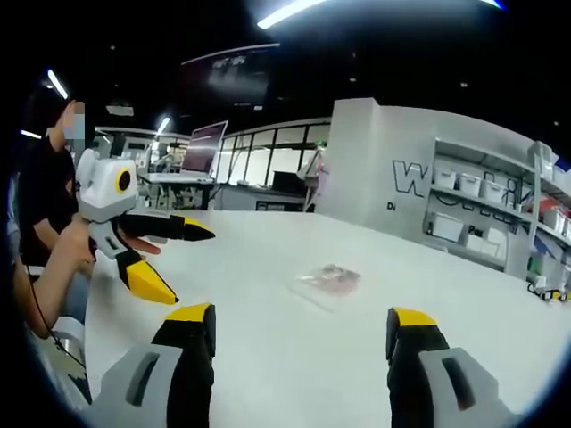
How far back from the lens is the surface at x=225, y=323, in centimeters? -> 18.6 cm
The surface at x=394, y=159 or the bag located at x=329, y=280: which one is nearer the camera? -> the bag located at x=329, y=280
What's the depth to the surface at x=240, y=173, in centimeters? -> 545.9 cm
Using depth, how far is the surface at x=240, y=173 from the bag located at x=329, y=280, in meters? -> 5.657 m
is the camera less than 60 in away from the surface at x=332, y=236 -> yes
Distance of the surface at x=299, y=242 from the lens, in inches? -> 22.6 in
